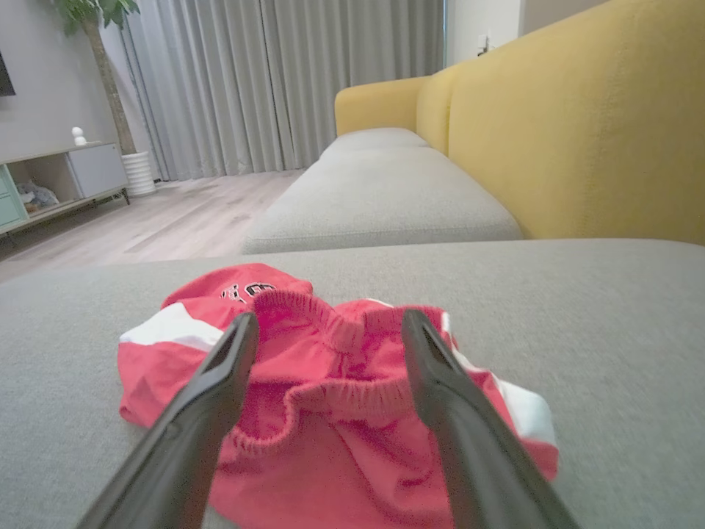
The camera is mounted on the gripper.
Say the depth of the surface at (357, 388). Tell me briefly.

Estimated at 6.2 in.

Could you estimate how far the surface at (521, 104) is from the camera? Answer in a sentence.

It's 31.7 in away.

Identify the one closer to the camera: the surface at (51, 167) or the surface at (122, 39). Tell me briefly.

The surface at (51, 167).

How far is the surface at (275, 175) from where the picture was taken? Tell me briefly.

Approximately 141.8 in.

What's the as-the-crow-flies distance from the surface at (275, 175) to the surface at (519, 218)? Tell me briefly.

Roughly 122.8 in.

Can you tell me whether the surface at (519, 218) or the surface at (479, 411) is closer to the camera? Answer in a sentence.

The surface at (479, 411) sits closer.

